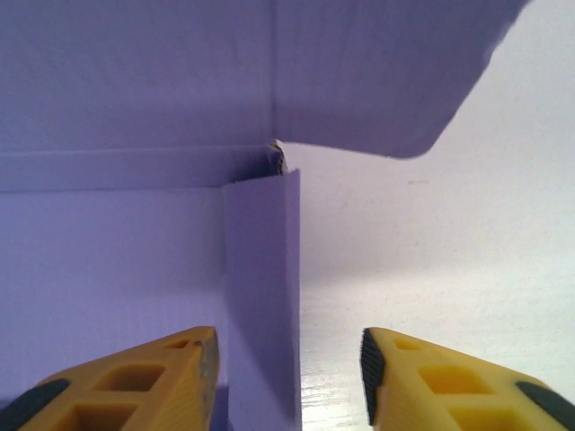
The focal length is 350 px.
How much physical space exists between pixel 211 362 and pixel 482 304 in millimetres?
117

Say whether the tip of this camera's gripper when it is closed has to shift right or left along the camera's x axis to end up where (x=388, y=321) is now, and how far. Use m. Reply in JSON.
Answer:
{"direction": "right", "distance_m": 0.040}

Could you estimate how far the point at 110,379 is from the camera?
0.224ft

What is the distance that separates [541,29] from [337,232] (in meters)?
0.122

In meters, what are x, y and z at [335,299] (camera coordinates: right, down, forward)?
(0.019, 0.034, 0.142)

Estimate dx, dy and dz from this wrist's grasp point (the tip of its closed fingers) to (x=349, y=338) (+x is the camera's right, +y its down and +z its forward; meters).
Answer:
(0.023, 0.015, 0.049)

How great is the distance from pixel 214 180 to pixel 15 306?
0.091m

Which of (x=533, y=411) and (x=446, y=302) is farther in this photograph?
(x=446, y=302)

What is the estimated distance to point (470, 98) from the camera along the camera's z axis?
0.145 meters

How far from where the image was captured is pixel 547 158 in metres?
0.147

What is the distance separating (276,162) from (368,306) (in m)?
0.070

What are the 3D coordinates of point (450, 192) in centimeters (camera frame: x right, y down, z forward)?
(6.7, -0.9, 14.5)

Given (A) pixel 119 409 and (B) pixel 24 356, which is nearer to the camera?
(A) pixel 119 409

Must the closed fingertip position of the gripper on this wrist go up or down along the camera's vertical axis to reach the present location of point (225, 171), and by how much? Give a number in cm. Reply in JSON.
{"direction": "up", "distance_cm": 5.3}

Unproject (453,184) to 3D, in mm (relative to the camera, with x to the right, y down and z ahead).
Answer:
(68, -13, 145)

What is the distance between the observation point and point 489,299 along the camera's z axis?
14.6 cm

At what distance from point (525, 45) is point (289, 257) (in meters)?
0.133

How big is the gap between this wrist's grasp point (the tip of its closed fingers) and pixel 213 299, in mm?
56

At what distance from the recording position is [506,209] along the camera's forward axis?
0.479ft

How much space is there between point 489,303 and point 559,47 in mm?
112

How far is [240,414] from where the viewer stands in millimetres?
138

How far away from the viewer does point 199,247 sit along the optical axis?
0.140 m

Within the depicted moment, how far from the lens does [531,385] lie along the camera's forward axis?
0.206 feet

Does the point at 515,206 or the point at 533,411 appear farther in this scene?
the point at 515,206

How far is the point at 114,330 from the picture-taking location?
0.452 ft
